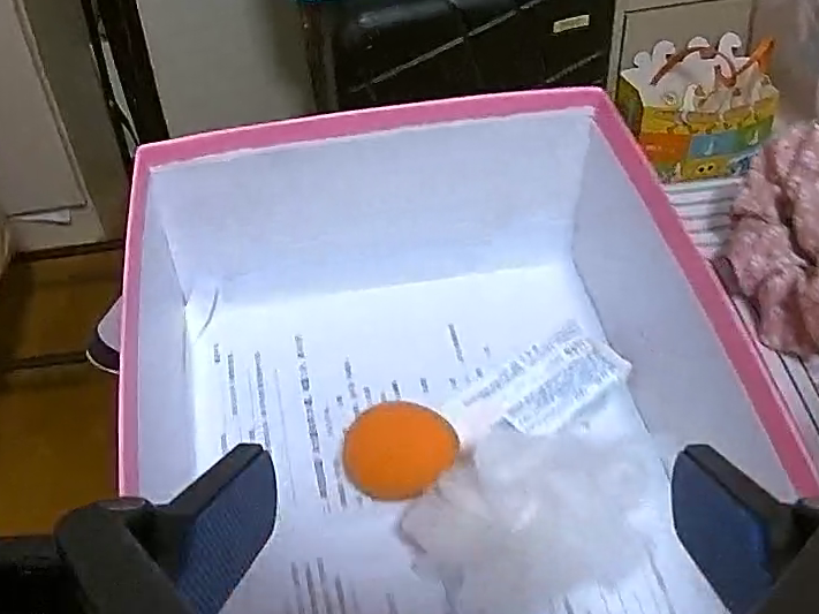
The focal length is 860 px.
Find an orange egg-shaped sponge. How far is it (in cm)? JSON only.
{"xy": [400, 445], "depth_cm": 33.4}
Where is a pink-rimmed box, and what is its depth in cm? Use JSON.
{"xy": [317, 268], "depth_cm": 41.8}
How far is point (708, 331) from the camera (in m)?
0.30
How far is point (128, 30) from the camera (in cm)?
103.7
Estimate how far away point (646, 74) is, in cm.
137.2
